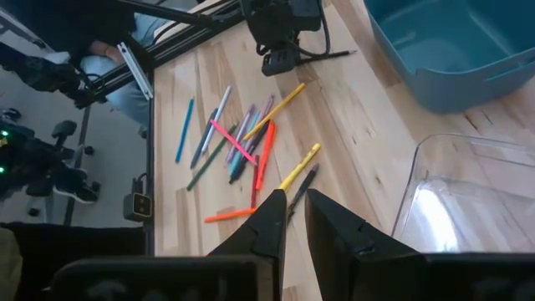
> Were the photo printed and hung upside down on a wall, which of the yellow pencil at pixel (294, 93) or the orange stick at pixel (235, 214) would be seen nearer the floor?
the yellow pencil
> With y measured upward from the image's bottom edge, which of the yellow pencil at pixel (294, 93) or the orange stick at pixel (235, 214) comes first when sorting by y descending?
the yellow pencil
